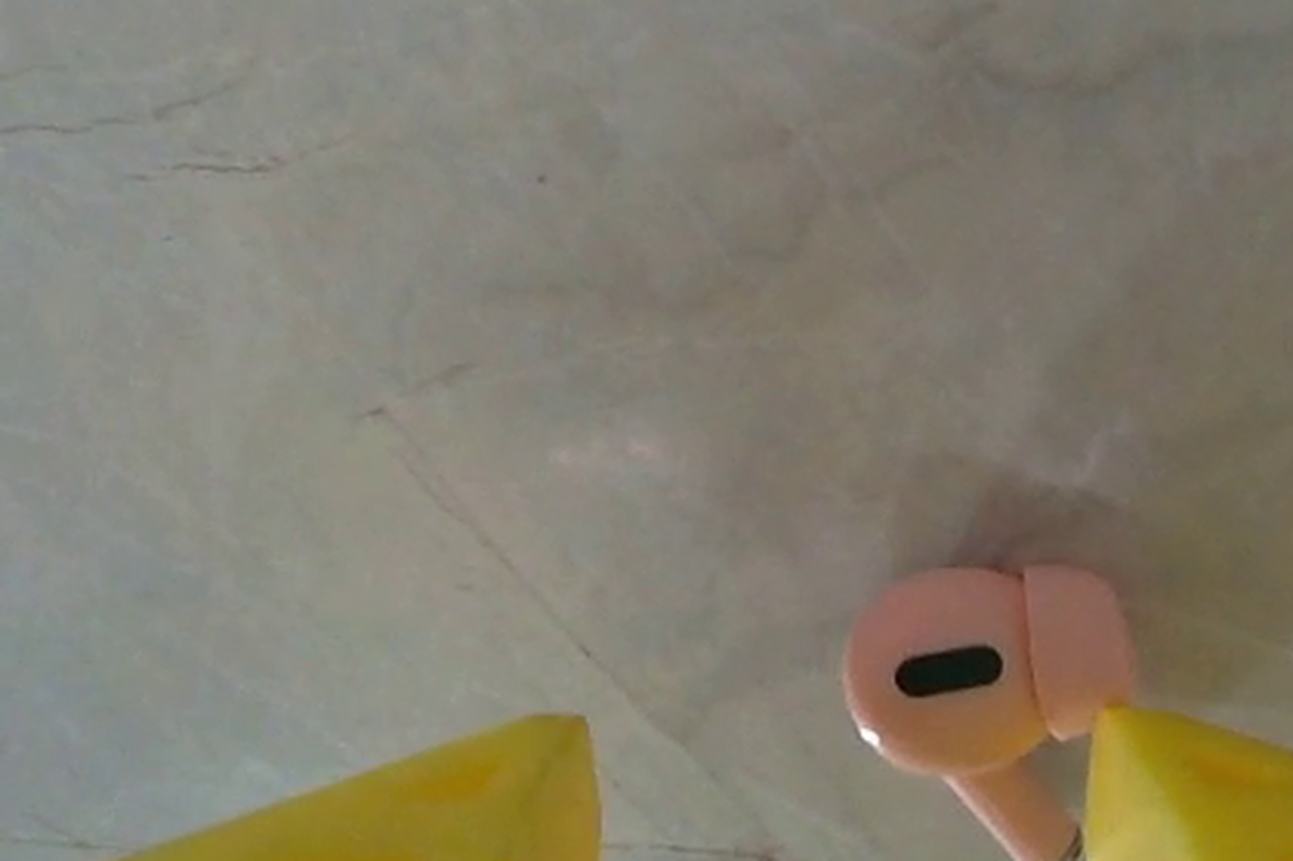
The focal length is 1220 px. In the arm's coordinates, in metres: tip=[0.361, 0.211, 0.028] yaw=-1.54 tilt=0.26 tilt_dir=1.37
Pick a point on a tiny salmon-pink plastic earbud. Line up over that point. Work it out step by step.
Tiny salmon-pink plastic earbud: pixel (973, 661)
Spot straight below the gripper: (850, 740)
Offset right in the picture ≈ 0.009 m
Offset up in the picture ≈ 0.008 m
Picture right, in the arm's axes = (cos(yaw), sin(yaw)) = (cos(-1.54), sin(-1.54)) = (0.031, -1.000)
Picture up, in the arm's axes = (-sin(yaw), cos(yaw)) = (1.000, 0.031)
Move = offset right × picture right + offset up × picture up = 0.009 × (0.031, -1.000) + 0.008 × (1.000, 0.031) = (0.008, -0.009) m
Target = tip + move = (0.361, 0.211) + (0.008, -0.009) = (0.369, 0.202) m
Distance to move = √(0.008² + (-0.009)²) = 0.012 m
Lined up before the move (within 0.02 m)? 0.012 < 0.02, so yes
